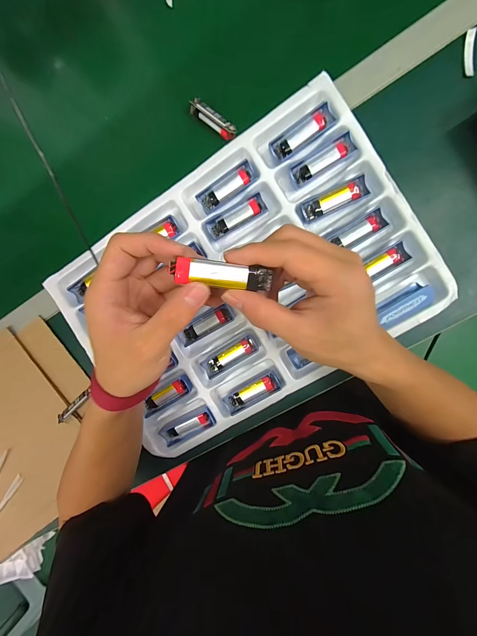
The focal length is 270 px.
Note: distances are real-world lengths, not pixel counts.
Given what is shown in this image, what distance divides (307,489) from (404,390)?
119 mm

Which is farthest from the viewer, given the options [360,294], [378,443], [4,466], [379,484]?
[4,466]

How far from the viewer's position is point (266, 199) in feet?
1.166

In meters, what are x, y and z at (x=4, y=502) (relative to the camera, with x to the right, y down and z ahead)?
(-0.385, 0.303, 0.444)

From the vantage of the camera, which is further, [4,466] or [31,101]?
[31,101]

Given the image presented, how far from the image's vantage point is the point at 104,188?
873 mm

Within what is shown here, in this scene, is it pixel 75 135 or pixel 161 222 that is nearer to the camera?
pixel 161 222

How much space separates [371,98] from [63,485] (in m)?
0.578

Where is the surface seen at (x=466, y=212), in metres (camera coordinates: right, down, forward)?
(0.282, -0.131, 0.333)

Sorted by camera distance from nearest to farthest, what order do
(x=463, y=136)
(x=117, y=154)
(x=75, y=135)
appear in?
(x=463, y=136) → (x=75, y=135) → (x=117, y=154)

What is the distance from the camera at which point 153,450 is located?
38.4cm

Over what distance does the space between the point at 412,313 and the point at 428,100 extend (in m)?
0.258

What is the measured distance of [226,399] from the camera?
1.223 feet

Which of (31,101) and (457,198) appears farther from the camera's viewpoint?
(31,101)

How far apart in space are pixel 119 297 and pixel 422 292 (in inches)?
12.93

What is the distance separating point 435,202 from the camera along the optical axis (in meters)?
0.346

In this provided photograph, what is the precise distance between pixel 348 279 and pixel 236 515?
21.8cm

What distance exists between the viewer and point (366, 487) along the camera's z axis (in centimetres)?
22.0

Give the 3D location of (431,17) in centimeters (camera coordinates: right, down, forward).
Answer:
(21.8, -34.1, 30.5)

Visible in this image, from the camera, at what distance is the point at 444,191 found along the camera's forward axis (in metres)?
0.340

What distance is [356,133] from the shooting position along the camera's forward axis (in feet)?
1.031

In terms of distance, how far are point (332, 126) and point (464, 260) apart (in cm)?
23.3

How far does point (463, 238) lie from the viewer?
1.109 feet
